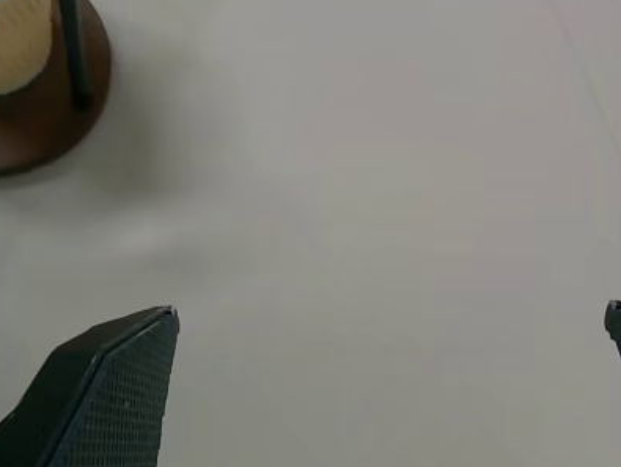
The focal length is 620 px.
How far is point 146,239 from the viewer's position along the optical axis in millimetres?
269

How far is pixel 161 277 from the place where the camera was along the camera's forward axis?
0.267m

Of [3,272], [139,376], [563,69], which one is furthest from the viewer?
[563,69]

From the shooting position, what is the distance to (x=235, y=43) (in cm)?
30.6

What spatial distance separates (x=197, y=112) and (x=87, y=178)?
0.192ft

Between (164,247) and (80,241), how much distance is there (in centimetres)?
3.4

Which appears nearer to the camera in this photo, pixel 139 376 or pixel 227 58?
pixel 139 376

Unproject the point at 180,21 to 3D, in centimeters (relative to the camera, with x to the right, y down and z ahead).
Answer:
(-6.2, -10.2, 30.0)

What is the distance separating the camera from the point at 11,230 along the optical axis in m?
0.255

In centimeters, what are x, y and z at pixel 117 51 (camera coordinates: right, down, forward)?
(-8.8, -8.3, 28.7)

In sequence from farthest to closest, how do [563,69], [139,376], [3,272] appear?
[563,69], [3,272], [139,376]

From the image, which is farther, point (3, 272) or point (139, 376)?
point (3, 272)

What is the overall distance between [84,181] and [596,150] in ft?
0.938

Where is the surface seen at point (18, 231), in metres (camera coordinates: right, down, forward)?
(-0.120, -0.001, 0.256)

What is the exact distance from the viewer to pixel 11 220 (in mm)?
256

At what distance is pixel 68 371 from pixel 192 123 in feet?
0.746

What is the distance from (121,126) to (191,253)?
65 millimetres

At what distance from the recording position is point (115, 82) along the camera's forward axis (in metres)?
0.283

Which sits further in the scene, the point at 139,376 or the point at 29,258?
the point at 29,258

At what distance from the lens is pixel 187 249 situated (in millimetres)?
274

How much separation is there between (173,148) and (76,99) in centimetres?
4.5

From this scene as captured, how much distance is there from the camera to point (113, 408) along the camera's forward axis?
75 millimetres

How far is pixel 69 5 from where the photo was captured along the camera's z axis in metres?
0.198
